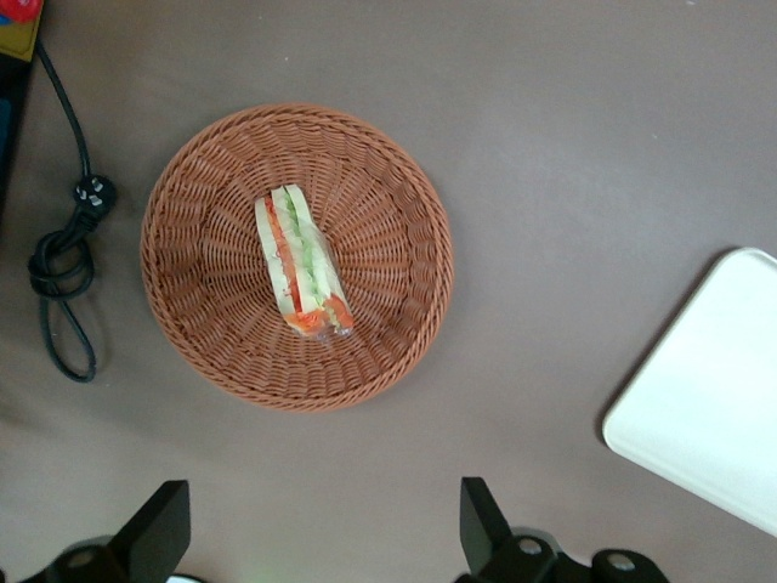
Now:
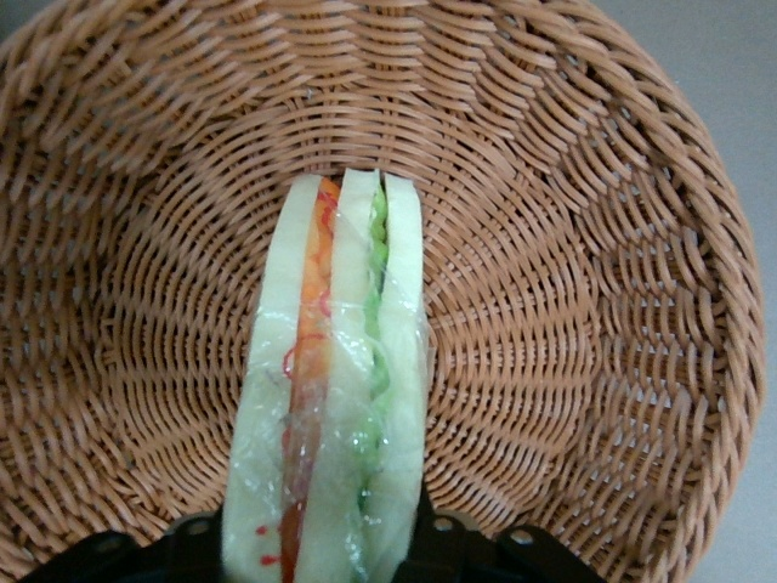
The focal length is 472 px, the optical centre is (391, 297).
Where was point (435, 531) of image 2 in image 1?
on the gripper
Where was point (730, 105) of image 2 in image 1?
[411, 98]
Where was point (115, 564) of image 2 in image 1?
on the gripper
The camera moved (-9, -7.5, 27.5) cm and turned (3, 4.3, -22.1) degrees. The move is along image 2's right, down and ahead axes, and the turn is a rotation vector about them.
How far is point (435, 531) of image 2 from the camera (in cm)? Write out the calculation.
Same point in image 1: it moves with the camera, so can't triangulate
Depth ≈ 11.0 cm
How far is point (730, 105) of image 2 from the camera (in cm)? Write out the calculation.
Same point in image 1: (411, 98)
Lens distortion: small
Without the rotation = (411, 98) rotated by (-3, -4.3, 22.1) degrees = (443, 142)
Disparity in x = 443 − 730 = -287 px
Pixels from centre = 443 − 391 = 52 px
Depth = (focal length × move right − pixels from centre × move ahead) / disparity = (472 × (-9) − 52 × 27.5) / (-287) = (-4248 − 1430) / (-287) = -5678 / (-287) = 19.8 cm
